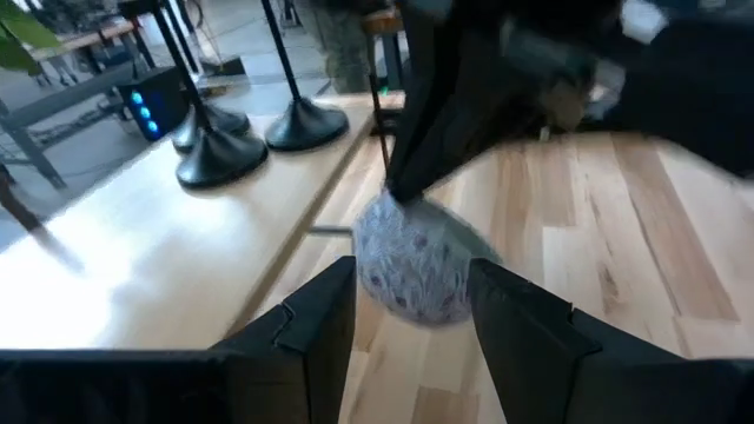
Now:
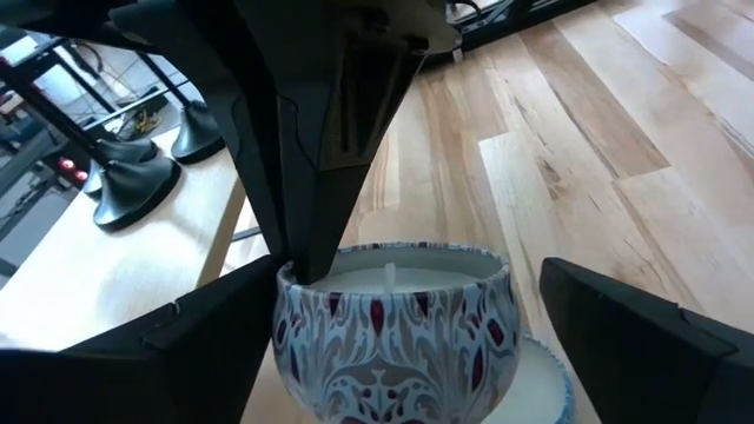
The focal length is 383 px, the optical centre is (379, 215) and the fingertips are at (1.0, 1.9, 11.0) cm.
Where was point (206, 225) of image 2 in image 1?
[282, 218]
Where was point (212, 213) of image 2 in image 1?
[290, 208]
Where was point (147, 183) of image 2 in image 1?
[237, 157]
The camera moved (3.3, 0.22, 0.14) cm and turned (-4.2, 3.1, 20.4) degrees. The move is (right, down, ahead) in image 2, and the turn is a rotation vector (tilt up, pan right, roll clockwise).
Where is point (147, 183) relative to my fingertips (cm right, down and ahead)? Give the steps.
Match in image 1: (237, 157)
Lens distortion: small
With the camera's turn undone = (237, 157) rotated by (4.2, -3.1, -20.4) degrees = (195, 186)
Shift in x = 195 - 147 = 48 px
Pixels from centre = 195 - 379 = -184 px
Depth = (focal length * move right - pixels from centre * move ahead) / shift = (383 * 3.3 - (-184) * 0.14) / 48 = (1263.9 - (-25.76)) / 48 = 1289.66 / 48 = 26.9 cm
Right of the camera ≈ -16.5 cm
Down from the camera ≈ -2.3 cm
From the fingertips = (right, down, depth) - fingertips = (-16.5, -2.3, 26.9) - (1.0, 1.9, 11.0) = (-17.5, -4.2, 15.9) cm
Between the fingers? no
